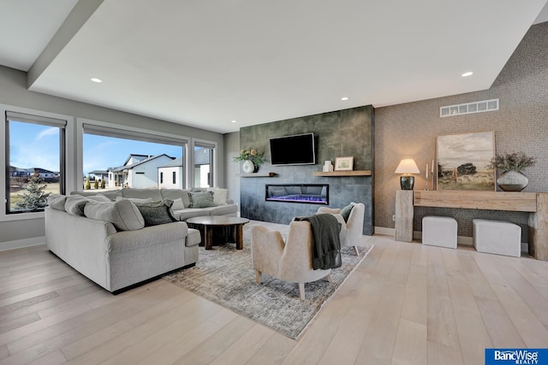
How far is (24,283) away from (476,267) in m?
5.31

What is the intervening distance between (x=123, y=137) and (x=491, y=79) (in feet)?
22.5

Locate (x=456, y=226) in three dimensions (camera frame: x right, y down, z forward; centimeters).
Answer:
(299, 71, 379)

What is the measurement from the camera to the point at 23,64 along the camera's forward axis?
3.63 m

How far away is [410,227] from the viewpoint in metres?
4.18

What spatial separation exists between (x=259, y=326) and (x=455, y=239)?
3.68 m

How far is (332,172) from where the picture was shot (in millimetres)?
4980

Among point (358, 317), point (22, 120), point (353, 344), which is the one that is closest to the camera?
point (353, 344)

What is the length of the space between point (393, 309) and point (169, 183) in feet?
19.5

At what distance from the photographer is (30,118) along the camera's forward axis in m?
3.95

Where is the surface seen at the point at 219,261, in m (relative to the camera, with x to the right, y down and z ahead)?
(-0.74, 1.08, 3.14)

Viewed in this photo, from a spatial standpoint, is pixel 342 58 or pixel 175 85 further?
pixel 175 85

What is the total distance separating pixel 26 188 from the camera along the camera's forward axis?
4.04m

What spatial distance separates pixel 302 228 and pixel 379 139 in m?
3.62

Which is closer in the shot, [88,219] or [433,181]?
[88,219]

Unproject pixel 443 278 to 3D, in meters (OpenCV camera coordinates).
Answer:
(1.94, 1.10, 2.66)

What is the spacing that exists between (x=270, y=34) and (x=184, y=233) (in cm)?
242

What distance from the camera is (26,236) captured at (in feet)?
12.8

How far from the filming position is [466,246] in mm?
3932

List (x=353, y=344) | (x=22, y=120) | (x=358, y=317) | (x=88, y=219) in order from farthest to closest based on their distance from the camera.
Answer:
(x=22, y=120), (x=88, y=219), (x=358, y=317), (x=353, y=344)

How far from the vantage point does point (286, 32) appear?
2.35 metres

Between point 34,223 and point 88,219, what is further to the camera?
point 34,223

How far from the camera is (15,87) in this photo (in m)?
3.78
